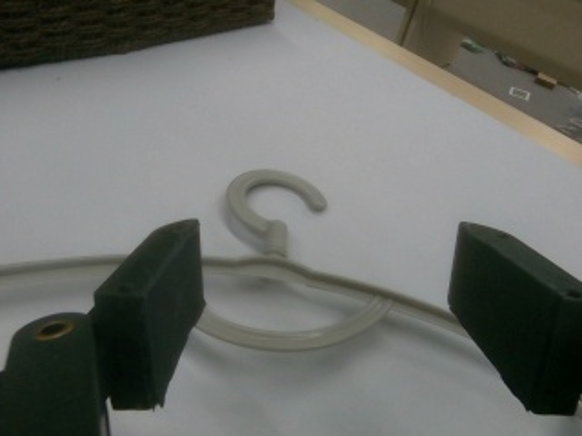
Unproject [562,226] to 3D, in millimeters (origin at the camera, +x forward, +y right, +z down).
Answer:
(285, 197, 6)

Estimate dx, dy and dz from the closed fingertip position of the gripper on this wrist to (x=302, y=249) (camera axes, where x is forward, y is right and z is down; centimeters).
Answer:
(11.9, -0.2, 1.2)

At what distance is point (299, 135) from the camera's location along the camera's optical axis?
0.31 meters

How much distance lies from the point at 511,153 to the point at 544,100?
7.099ft

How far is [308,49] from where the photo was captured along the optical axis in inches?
16.61

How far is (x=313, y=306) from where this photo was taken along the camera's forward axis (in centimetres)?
20.7

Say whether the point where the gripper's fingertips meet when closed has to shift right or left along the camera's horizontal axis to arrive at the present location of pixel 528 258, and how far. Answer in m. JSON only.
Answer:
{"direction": "right", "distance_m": 0.040}

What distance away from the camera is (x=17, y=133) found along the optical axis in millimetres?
261

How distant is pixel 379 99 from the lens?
14.70 inches

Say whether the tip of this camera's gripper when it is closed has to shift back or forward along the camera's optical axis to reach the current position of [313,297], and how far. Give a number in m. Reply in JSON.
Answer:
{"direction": "forward", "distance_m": 0.098}

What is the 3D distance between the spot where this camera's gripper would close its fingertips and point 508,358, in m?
0.05

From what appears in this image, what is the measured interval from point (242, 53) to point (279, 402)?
0.33 metres

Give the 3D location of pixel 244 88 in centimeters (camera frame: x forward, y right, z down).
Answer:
(34.8, -4.1, -11.5)

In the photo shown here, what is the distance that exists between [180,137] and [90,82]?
10.1 centimetres

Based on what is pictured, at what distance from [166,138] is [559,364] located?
0.871 ft

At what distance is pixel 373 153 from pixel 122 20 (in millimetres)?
247

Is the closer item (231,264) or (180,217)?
(231,264)

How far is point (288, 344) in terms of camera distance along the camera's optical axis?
0.592 ft

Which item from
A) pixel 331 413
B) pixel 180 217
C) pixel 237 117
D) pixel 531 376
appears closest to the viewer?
pixel 531 376

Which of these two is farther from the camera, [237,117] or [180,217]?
[237,117]

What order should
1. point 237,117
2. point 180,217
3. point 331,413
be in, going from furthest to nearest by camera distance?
point 237,117, point 180,217, point 331,413

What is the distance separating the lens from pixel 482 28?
1511 mm

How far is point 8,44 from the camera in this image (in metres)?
0.30

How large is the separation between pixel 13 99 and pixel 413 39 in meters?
1.85

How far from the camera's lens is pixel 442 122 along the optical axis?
362 mm

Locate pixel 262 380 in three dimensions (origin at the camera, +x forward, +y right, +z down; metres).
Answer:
(0.176, -0.013, 0.073)
